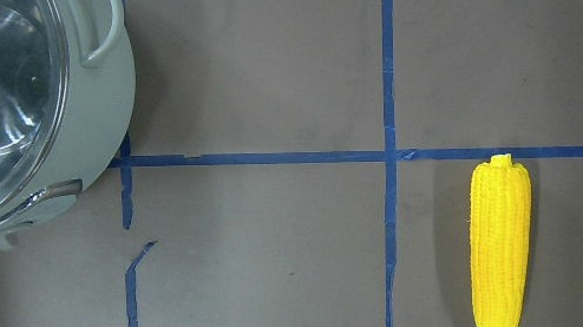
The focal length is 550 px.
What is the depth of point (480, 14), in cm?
49.0
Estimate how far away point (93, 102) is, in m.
0.399
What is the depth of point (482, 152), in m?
0.499
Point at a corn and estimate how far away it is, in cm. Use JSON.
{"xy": [499, 187], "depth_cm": 45.9}
